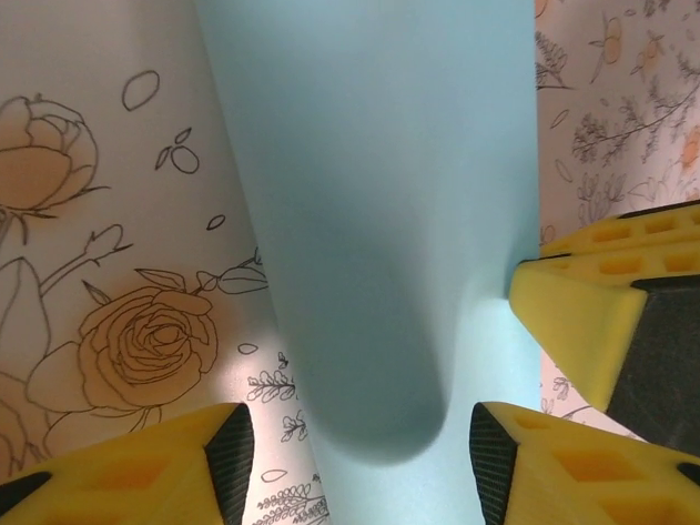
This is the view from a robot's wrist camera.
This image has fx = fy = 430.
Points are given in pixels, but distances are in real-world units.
The estimated distance from the spot at pixel (594, 365) to the spot at pixel (192, 403) is 3.7 inches.
Looking through the camera, the spot at pixel (19, 441) is about 3.1 inches away.
The distance separating the spot at pixel (19, 441) and the spot at pixel (361, 411) is roughly 2.6 inches.
The depth at the spot at pixel (250, 235) is 3.7 inches.
From where the picture was taken, the spot at pixel (361, 411) is about 3.9 inches away.
From the look of it, the spot at pixel (594, 365) is 4.1 inches from the camera.
The spot at pixel (591, 145) is at a depth of 6.3 inches.
Of the spot at pixel (192, 403) and the spot at pixel (82, 474), the more distant from the viewpoint is the spot at pixel (192, 403).
